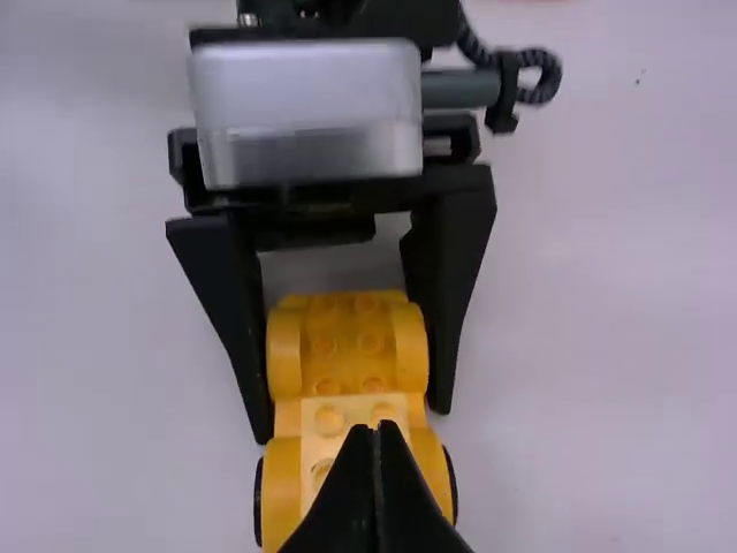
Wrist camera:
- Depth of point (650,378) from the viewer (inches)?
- It's roughly 7.4 inches from the lens.
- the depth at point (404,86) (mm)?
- Approximately 87 millimeters.
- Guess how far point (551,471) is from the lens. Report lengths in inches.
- About 6.5 inches from the camera.
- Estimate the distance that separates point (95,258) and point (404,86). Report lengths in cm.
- Just about 18.0 centimeters.
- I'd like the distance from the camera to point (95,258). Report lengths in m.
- Looks like 0.205 meters.
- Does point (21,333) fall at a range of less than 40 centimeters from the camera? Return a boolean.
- True
